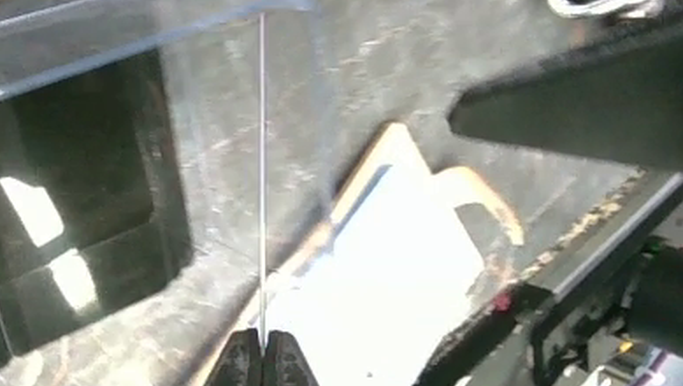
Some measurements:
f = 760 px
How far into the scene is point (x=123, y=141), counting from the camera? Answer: Roughly 0.23 m
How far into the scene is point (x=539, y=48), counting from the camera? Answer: Roughly 0.37 m
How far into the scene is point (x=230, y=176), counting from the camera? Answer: Roughly 0.26 m
